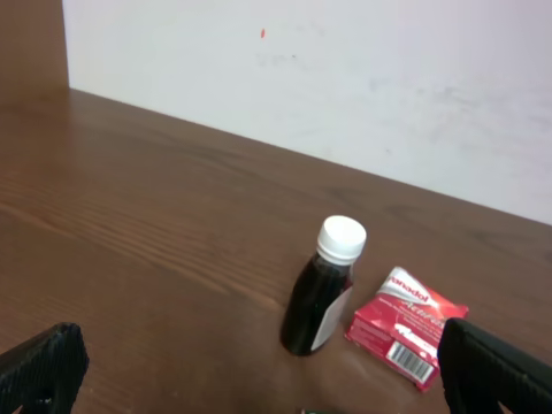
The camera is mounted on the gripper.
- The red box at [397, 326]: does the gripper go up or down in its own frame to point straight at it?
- Down.
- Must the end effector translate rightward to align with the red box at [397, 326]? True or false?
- True.
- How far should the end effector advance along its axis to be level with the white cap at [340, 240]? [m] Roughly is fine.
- About 0.14 meters.
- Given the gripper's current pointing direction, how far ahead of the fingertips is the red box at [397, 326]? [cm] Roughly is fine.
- About 15 centimeters.
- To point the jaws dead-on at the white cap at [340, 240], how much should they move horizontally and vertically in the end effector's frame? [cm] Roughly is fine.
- 6 centimeters to the right, 5 centimeters down.
